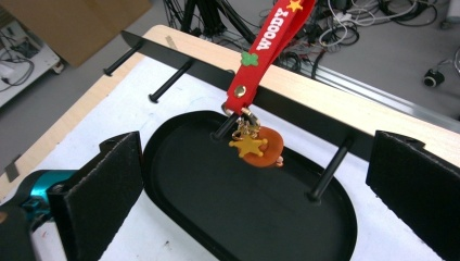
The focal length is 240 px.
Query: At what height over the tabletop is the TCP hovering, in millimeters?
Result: 213
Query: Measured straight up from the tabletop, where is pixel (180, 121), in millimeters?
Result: 19
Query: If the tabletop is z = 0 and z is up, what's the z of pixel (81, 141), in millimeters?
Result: 0
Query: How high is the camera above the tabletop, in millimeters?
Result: 313
